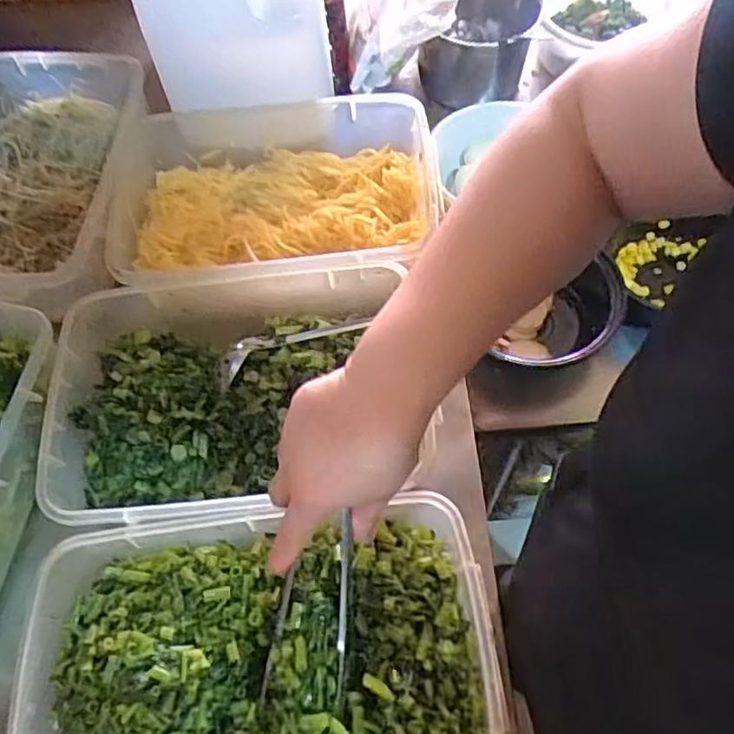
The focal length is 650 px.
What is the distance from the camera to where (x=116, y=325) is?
1.982 ft

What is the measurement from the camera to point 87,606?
472mm

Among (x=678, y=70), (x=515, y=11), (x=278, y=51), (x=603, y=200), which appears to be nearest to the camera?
(x=678, y=70)

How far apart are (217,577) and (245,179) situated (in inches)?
16.82

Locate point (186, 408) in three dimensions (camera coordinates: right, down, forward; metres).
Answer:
(-0.155, 0.036, 0.565)

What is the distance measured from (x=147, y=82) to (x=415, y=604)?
1.859 ft

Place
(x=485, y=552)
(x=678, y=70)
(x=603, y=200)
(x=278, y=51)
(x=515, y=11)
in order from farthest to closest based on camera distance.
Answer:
(x=515, y=11), (x=278, y=51), (x=485, y=552), (x=603, y=200), (x=678, y=70)

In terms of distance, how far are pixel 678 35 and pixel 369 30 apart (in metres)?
0.509

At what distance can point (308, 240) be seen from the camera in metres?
0.653

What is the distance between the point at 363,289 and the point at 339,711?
33.6 cm

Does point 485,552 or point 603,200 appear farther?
point 485,552

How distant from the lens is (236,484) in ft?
1.843

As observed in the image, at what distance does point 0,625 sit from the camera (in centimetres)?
55.1

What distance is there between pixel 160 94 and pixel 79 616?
499 mm

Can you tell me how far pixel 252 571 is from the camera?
0.484m

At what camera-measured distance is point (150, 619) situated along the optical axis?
1.481ft

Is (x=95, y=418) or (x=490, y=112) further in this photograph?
(x=490, y=112)

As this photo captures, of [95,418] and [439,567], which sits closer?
[439,567]

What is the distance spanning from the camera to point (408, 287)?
0.370 meters

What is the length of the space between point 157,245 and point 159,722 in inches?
16.54

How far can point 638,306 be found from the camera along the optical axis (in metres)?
0.638

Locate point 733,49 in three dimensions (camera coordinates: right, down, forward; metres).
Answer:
(0.142, -0.123, 0.254)

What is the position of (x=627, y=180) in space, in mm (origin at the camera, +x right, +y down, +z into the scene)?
(136, -97, 341)
